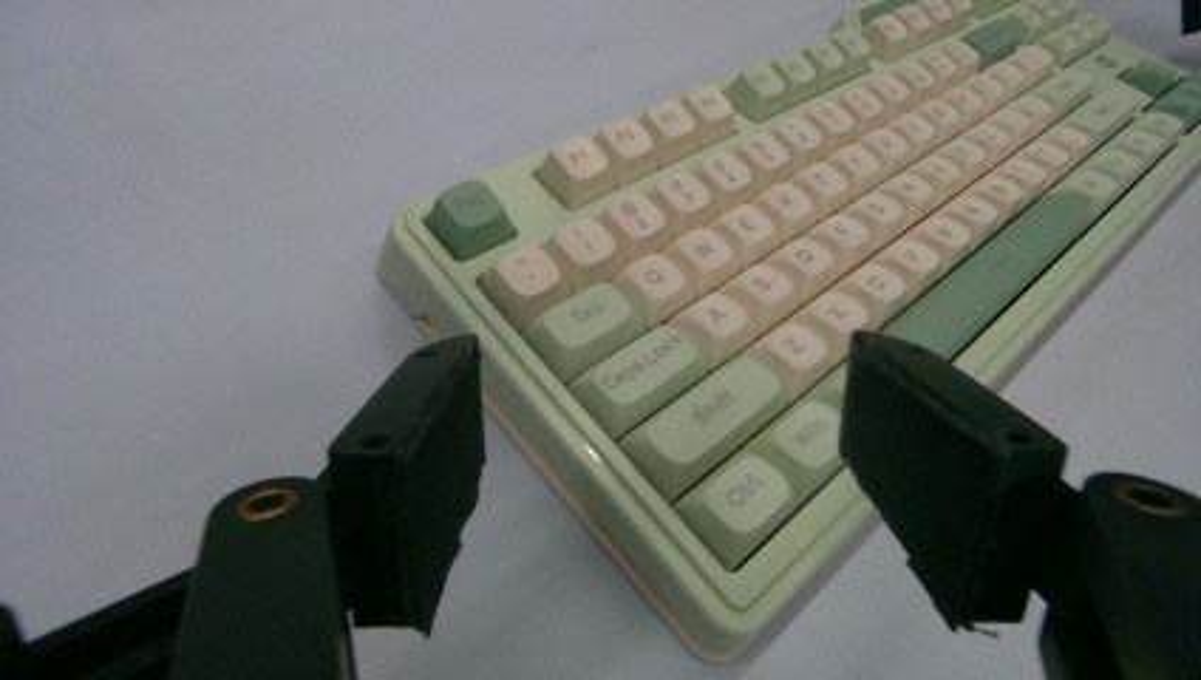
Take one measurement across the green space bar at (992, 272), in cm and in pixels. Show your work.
Physical span ~ 1.7 cm
Endpoints: (977, 253), (1013, 296)
Span in the image = sqrt((1013 - 977)**2 + (296 - 253)**2) = 56 px
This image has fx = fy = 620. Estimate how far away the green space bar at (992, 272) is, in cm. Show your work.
Distance from the camera = focal length * physical span / span in the image = 620 * 1.7 / 56 = 18.8 cm
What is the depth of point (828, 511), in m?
0.137
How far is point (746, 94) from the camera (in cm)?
22.2
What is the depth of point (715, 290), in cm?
17.4
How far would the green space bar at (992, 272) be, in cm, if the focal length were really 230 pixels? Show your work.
Distance from the camera = focal length * physical span / span in the image = 230 * 1.7 / 56 = 7.0 cm
